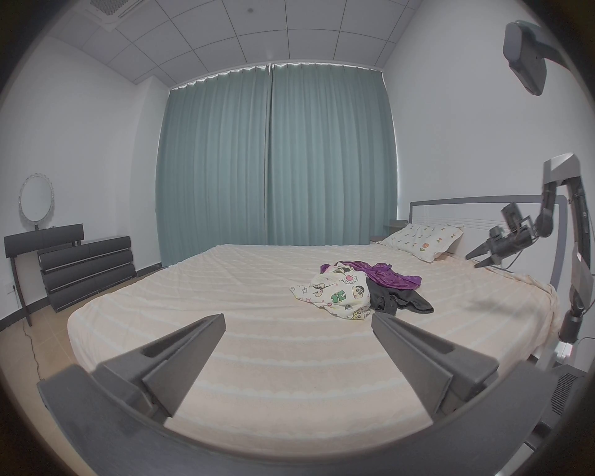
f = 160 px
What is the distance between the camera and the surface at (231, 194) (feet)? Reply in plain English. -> The estimated depth of the surface at (231, 194) from the camera is 6.0 ft.
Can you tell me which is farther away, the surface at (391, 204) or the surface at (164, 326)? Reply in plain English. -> Between the surface at (391, 204) and the surface at (164, 326), the greater distance from the camera belongs to the surface at (391, 204).
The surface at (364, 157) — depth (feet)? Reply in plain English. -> Along the camera's viewing axis, the surface at (364, 157) is 5.8 ft out.
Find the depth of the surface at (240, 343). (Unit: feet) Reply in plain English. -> From the lens, the surface at (240, 343) is about 1.1 ft away.
